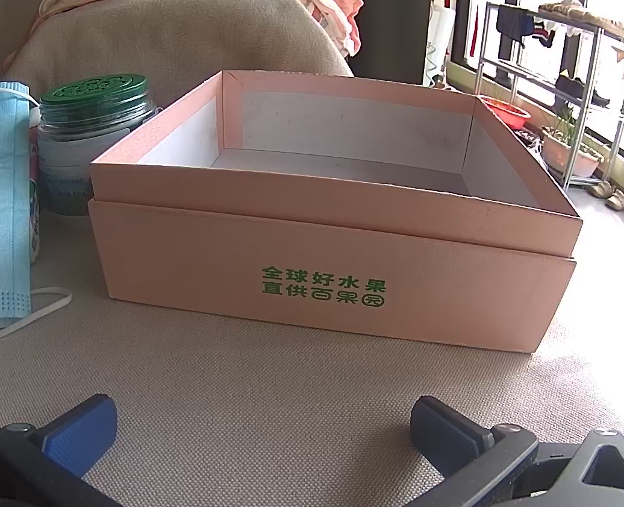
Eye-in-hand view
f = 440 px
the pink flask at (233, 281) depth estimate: pink flask not visible
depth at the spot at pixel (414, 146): 13.2 in
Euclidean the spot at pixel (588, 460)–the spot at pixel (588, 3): 108.7 in
